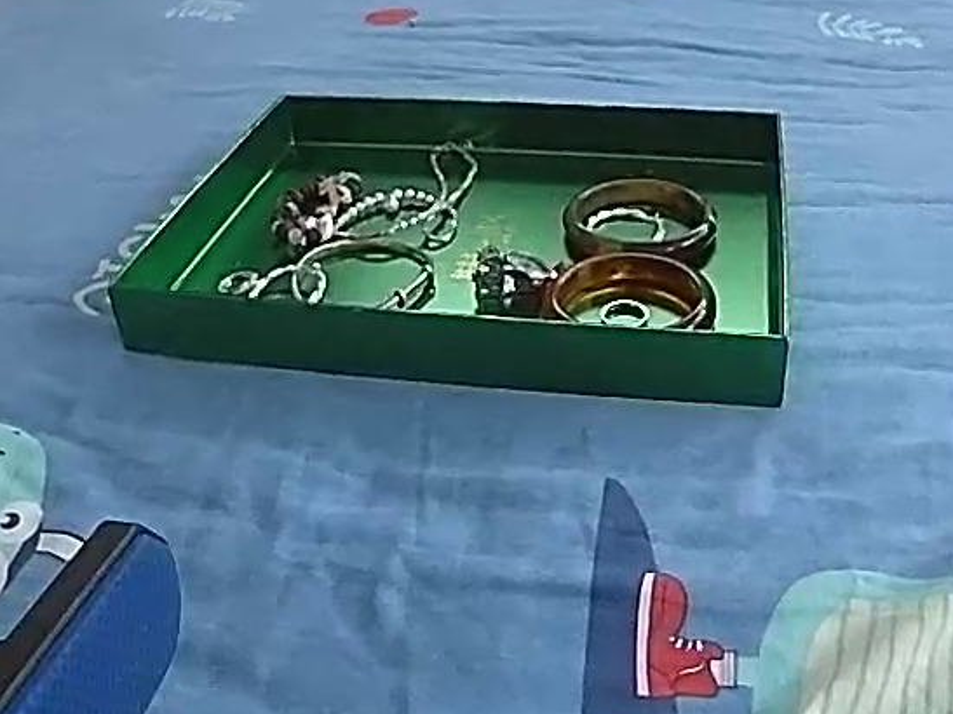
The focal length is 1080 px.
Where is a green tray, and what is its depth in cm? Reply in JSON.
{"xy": [439, 357], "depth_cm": 43.4}
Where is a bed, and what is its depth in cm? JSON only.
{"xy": [439, 9], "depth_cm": 87.1}
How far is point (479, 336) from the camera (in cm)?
42.7
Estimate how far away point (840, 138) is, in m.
0.66
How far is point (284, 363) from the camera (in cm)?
44.6
